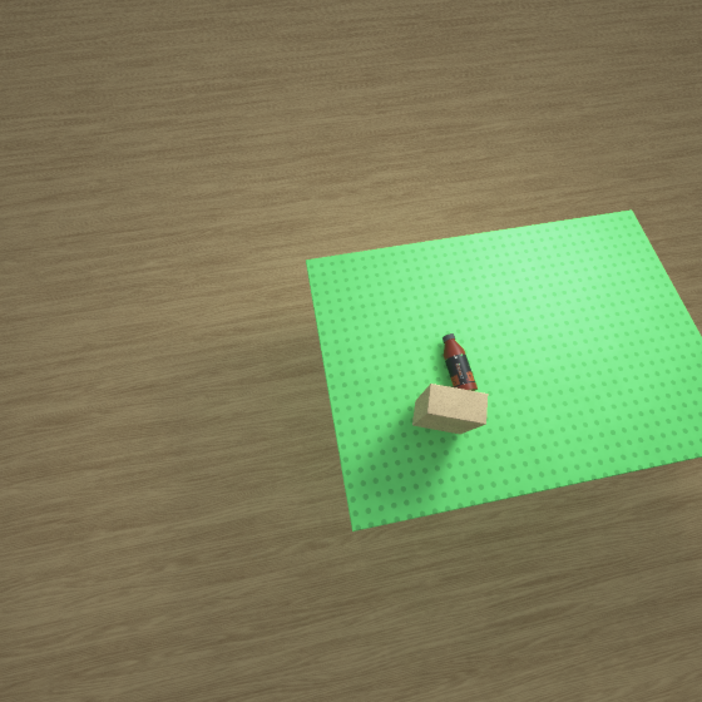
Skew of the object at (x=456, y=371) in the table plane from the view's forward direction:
15°
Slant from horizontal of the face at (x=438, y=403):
0°
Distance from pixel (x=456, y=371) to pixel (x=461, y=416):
17.4 cm
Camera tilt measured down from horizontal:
70°
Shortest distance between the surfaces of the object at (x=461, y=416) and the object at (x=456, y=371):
2.6 cm
